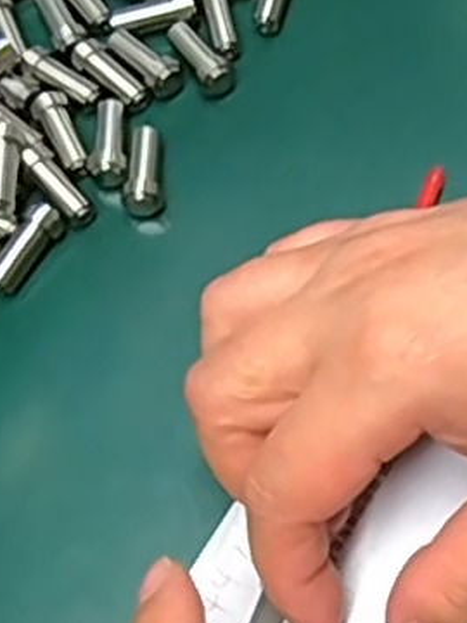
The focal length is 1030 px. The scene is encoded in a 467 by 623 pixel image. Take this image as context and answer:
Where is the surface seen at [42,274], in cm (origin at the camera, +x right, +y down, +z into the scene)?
(-5.4, -1.1, 30.2)

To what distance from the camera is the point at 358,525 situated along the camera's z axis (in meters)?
0.259

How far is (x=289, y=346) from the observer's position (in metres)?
0.223

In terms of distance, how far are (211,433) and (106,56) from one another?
0.455 feet

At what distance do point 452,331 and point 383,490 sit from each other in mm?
73

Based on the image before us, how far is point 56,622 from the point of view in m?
0.267

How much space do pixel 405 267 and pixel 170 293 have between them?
99mm

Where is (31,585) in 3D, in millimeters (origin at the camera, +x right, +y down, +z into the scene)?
(-50, 69, 271)

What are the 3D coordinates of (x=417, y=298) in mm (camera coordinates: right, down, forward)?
(37, -3, 206)

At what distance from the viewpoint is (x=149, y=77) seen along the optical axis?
1.025ft

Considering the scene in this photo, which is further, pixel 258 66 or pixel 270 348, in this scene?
pixel 258 66

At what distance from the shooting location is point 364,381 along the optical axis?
206 mm

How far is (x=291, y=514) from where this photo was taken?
21.7 cm

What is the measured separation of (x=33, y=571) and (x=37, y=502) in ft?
0.058

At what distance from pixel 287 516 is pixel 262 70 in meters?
0.157

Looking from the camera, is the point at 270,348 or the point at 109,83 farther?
the point at 109,83

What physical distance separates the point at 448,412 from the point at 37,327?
0.135 metres

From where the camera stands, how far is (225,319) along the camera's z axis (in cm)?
24.2

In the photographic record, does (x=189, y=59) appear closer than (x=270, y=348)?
No

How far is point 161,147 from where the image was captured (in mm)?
306

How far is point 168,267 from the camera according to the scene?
0.301 m
